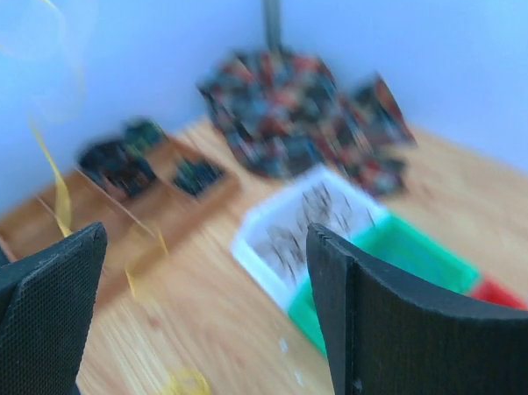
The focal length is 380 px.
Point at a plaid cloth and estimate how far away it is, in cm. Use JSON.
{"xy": [291, 123], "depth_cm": 71.4}
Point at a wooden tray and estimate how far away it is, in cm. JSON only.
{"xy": [164, 211], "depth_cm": 64.8}
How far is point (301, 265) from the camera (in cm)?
53.0
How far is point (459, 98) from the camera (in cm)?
61.9
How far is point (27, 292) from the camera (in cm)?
8.7
